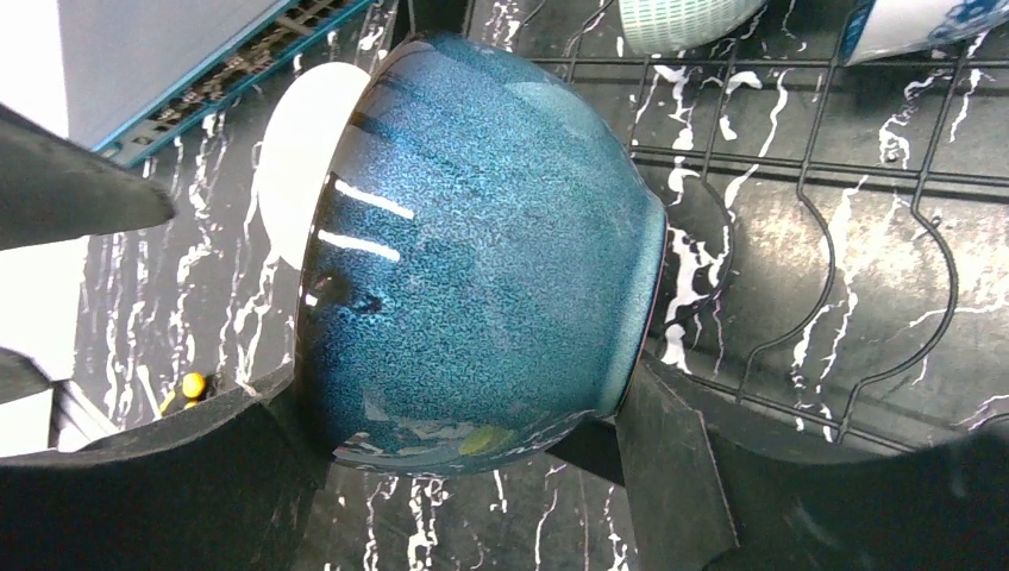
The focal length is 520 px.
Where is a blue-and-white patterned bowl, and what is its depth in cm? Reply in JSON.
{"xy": [481, 264], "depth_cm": 9.6}
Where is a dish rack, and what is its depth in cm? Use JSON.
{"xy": [520, 26], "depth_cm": 28.4}
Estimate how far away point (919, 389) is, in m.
0.190
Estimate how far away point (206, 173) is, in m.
0.464
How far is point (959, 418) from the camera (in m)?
0.184
